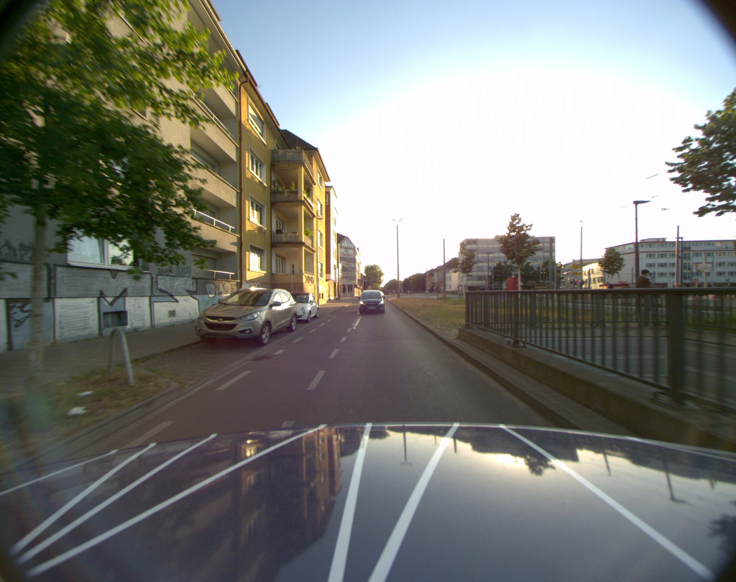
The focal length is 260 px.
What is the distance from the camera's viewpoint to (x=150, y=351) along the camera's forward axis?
6676 millimetres

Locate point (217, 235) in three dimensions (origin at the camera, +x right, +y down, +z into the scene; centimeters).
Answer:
(-808, -311, 1378)

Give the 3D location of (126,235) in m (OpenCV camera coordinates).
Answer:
(-3.10, -0.74, 3.30)

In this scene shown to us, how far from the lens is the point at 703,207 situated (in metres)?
6.69

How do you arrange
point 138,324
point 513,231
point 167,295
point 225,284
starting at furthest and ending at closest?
1. point 513,231
2. point 225,284
3. point 167,295
4. point 138,324

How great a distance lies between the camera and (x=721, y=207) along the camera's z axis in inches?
253

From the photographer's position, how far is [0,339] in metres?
5.74

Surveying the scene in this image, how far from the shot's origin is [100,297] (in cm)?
775

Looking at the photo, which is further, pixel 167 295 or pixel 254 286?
pixel 254 286

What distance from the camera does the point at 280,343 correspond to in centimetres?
844

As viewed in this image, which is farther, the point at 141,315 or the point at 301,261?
the point at 301,261

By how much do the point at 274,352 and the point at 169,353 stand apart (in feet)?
8.11

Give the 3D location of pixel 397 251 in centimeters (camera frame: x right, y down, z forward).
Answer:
(516, -770, 4732)

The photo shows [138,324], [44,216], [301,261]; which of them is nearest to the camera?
[44,216]

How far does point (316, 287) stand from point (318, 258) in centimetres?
291

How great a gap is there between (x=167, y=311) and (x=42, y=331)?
12.9 feet

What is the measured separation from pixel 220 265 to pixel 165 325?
6181mm

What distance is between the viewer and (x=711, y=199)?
668 centimetres

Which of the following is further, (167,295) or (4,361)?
(167,295)

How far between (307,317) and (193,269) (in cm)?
836

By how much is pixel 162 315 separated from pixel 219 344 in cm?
511

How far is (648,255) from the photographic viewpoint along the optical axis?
253ft

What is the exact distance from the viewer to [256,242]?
18166mm
